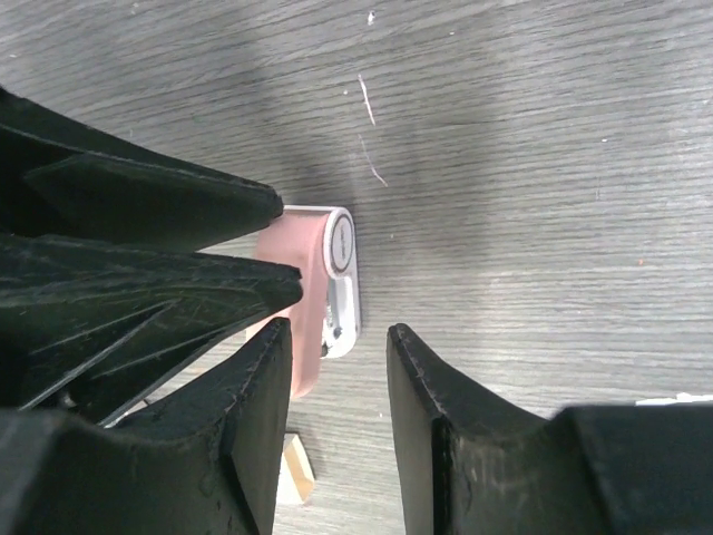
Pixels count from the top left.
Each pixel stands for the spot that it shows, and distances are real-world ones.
(1) Please determine how far apart the point at 28,139 and the point at 31,156 are. No need to be exact.
Solution: 5 millimetres.
(2) Please determine how far apart the point at 693,213 and the point at 419,276 are.
(A) 88 millimetres
(B) 163 millimetres
Solution: A
(3) Please determine how far apart the point at 337,68 and the point at 133,221 are.
(A) 83 millimetres
(B) 145 millimetres
(C) 28 millimetres
(D) 48 millimetres
Solution: A
